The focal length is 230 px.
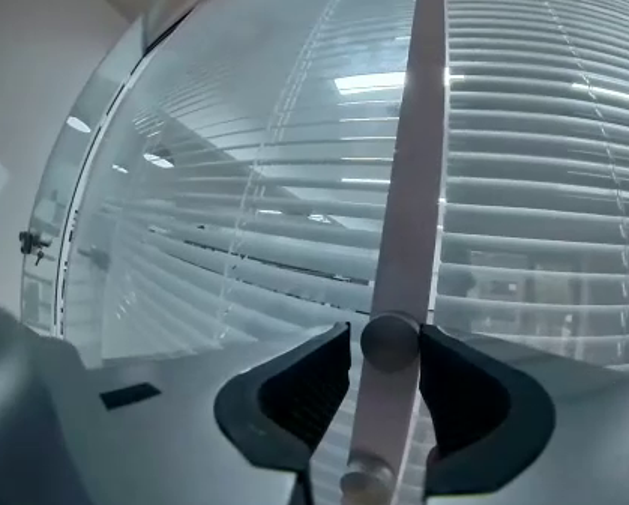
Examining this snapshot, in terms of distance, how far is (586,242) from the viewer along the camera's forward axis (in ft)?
0.264

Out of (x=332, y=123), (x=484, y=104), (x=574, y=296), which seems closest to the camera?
(x=574, y=296)

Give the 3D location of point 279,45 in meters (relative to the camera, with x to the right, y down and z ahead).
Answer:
(-0.073, -0.308, 0.269)

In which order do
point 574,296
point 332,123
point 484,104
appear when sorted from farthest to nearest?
point 332,123
point 484,104
point 574,296

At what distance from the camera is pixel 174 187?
1.084 ft

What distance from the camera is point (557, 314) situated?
0.091 metres

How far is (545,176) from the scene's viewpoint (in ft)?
0.315

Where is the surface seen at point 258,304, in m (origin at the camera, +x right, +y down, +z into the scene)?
(-0.051, 0.048, 0.215)

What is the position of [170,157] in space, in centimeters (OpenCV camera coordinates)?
(-25.9, -15.2, 36.1)

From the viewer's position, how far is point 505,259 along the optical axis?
11.2 centimetres

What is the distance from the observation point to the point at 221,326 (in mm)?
236

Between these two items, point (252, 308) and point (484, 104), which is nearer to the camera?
point (484, 104)

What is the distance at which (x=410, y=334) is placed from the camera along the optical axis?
0.104m

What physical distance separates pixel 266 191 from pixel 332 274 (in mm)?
114

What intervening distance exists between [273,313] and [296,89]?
0.800 feet

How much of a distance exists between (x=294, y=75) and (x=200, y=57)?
393 mm

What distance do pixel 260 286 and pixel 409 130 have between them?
180 millimetres

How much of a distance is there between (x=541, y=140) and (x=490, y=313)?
0.132m

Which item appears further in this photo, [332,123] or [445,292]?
[332,123]

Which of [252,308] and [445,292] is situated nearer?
[445,292]

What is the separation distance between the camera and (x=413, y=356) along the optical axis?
105 mm

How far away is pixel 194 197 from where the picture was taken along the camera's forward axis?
0.297m

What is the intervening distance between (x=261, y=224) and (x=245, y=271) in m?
0.048
